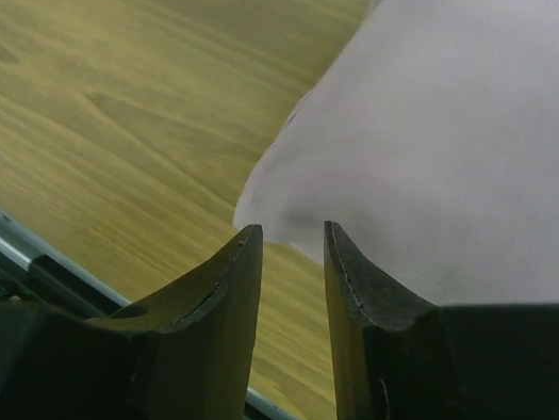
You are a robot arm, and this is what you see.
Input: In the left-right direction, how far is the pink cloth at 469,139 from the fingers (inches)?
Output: right by 2.6 inches
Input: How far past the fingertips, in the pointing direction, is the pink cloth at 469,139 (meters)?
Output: 0.032 meters
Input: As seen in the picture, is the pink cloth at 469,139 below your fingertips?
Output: no
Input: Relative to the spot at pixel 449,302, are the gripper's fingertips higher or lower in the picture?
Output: higher
